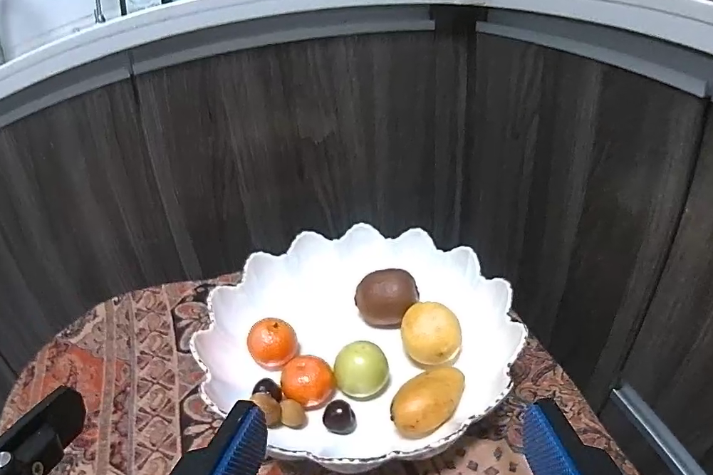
Considering only width, is the green fruit near [361, 366] narrow enough to pass between fingers opened to 2.2 cm? Format: JSON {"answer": false}
Which direction, right or left, gets the metal strip over to the green fruit near [361, 366]? Format: JSON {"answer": "left"}
Is the width of the kiwi greater than 3 cm? Format: JSON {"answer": true}
Considering only width, is the mango narrow enough to pass between fingers opened to 2 cm? Format: JSON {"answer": false}
